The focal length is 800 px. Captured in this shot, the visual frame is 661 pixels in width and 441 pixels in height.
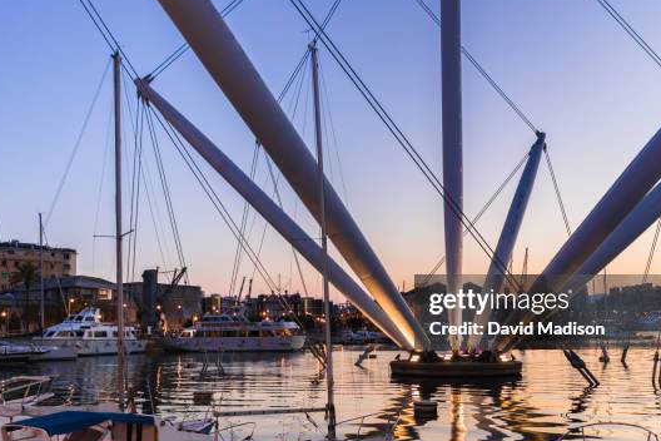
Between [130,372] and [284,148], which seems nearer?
[284,148]

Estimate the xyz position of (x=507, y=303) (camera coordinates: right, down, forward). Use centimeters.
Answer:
(1170, 550, 5231)

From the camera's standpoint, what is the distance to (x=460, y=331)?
46.8 meters

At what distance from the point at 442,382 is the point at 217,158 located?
711 inches

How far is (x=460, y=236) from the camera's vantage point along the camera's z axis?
1613 inches

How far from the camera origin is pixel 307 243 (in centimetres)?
3424

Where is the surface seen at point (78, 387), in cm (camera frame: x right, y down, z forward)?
(-1551, 1028, 4916)

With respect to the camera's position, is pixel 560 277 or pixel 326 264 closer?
pixel 326 264

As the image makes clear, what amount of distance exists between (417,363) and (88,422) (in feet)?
117

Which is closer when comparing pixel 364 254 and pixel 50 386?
pixel 364 254

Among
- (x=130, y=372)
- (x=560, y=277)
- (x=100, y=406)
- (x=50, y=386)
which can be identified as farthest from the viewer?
(x=130, y=372)

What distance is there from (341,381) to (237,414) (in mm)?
35523

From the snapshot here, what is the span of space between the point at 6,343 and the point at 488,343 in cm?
5136

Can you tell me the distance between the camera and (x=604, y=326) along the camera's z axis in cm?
7743

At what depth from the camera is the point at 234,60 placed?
20.9 meters

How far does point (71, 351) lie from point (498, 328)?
4921 cm

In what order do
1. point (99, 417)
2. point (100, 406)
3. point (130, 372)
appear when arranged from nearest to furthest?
point (99, 417) → point (100, 406) → point (130, 372)

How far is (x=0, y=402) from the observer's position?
20518 mm

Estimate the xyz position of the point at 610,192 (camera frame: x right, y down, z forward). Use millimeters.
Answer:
(12110, -1219, 34225)

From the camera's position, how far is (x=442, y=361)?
148 ft

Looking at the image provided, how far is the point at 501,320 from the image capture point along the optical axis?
4982cm

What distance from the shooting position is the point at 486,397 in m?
37.2

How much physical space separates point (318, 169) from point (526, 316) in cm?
2473
